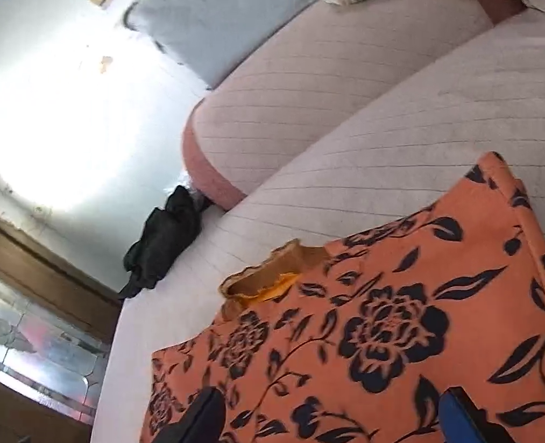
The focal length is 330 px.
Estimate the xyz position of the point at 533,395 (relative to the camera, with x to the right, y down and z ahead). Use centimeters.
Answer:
(11.5, 7.2, 9.9)

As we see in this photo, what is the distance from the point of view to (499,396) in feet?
0.37

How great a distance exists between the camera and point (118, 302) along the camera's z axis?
1.36m

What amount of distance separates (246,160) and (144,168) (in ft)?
1.80

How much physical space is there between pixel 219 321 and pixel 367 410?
0.28m

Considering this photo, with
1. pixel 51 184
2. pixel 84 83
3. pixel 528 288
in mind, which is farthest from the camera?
pixel 51 184

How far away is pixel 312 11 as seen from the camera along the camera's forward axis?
57.6cm

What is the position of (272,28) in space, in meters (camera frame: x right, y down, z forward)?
(-0.019, -0.431, 0.657)

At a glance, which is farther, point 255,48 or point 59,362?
point 59,362

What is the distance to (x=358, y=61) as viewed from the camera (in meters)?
0.55

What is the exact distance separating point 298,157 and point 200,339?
0.39 metres

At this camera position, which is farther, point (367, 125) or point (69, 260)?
point (69, 260)

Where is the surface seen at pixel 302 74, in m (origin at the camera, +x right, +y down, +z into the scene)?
(0.046, -0.285, 0.598)

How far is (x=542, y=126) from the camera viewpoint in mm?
232

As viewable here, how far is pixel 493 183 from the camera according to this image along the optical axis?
0.628 feet

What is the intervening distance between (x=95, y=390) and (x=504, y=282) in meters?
1.42

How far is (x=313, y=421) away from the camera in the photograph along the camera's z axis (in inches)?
7.60

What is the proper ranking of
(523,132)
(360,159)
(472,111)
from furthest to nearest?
(360,159), (472,111), (523,132)

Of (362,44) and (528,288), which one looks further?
(362,44)

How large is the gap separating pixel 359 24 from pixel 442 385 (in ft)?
1.95

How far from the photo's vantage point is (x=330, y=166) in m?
0.49

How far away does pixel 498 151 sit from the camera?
259 mm

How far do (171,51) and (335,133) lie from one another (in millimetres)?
479
